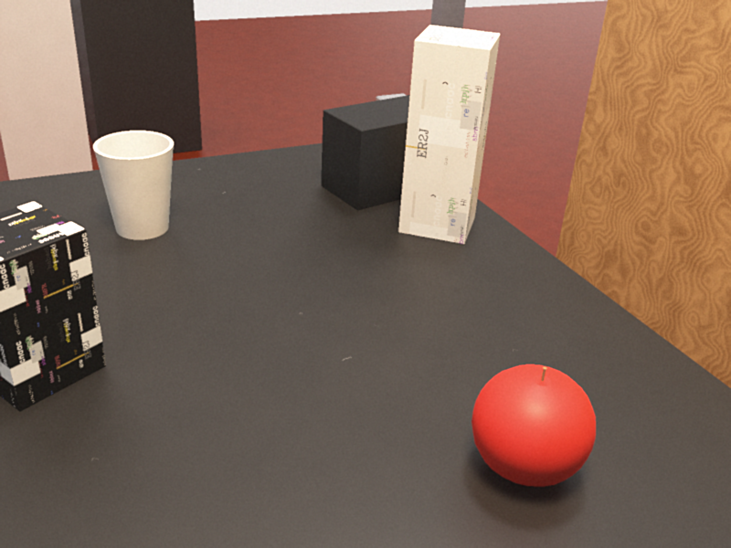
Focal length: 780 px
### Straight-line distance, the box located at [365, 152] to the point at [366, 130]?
2.5 cm

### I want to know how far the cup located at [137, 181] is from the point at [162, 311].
14.8 cm

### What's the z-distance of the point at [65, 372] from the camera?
58.2 cm

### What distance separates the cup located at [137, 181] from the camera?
75.3 cm

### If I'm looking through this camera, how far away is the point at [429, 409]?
58.9 cm

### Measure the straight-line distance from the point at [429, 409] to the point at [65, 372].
27.5 cm

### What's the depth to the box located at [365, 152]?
84.7 cm

